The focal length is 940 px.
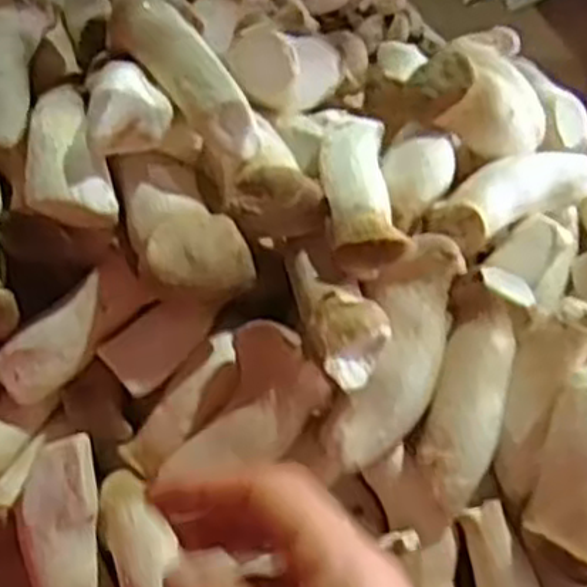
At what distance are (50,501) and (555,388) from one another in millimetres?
246

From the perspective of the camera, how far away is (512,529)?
46.2 cm

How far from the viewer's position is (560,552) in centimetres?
44.1

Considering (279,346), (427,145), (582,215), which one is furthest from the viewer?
(582,215)

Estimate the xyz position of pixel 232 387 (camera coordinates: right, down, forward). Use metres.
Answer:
(-0.030, 0.046, 0.457)

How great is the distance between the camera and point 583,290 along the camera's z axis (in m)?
0.526

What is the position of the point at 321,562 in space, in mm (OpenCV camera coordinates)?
(9, 80, 278)

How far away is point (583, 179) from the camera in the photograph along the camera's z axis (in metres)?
0.526

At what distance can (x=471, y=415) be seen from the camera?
446 millimetres

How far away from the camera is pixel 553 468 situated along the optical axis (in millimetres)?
447

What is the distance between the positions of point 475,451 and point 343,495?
79 mm

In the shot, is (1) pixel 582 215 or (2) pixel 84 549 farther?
(1) pixel 582 215

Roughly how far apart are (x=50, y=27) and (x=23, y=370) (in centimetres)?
19.0

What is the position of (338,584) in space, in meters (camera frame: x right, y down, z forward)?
(0.013, 0.085, 0.273)

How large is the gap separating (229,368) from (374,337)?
75mm

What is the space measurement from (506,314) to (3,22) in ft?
0.957

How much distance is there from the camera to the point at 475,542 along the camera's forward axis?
46.3 cm

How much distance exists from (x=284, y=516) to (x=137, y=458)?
192 millimetres

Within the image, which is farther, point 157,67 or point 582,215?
point 582,215

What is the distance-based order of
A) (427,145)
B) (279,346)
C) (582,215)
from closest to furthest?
(279,346) < (427,145) < (582,215)

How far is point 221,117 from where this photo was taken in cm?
43.5

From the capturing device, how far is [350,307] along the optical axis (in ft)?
1.420

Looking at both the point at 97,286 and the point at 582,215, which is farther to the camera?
the point at 582,215
